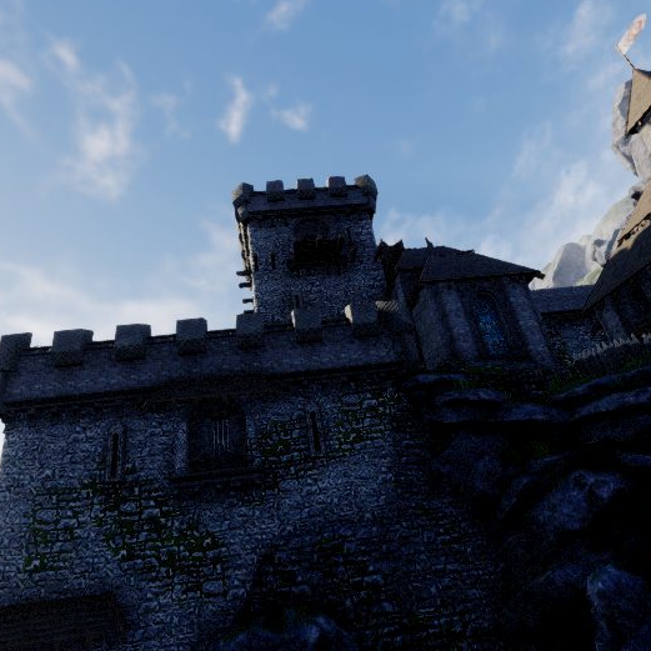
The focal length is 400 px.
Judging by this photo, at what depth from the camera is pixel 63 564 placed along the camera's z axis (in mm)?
15322

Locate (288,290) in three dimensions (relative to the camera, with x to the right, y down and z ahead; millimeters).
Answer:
(-2805, -2497, 29220)

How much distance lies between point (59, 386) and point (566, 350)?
1528 inches

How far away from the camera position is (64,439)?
58.0 feet

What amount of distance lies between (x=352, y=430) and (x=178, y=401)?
8411 mm

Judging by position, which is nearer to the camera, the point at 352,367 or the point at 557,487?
the point at 557,487

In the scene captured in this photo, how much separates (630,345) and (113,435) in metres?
25.0

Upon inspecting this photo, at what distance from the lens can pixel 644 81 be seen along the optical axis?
3711cm

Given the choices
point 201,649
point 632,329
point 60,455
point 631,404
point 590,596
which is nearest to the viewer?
point 590,596

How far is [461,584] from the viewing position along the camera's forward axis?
51.8 ft

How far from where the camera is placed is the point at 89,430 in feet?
58.9

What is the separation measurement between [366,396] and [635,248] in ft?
61.6

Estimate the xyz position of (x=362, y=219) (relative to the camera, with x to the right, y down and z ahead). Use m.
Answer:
(2.91, -8.46, 33.02)

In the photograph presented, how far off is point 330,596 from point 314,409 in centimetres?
784

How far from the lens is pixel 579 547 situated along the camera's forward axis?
14.4 meters

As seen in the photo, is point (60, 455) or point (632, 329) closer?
point (60, 455)

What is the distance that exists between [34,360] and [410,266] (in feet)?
73.6

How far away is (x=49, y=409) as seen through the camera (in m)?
18.2

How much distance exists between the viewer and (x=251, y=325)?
20318mm

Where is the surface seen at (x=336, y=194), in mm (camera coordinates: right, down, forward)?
(798, -10471, 33021)

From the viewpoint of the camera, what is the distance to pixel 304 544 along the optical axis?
16.3 meters

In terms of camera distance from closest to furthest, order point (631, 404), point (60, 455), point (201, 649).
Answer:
point (201, 649) → point (631, 404) → point (60, 455)

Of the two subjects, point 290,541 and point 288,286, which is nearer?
point 290,541
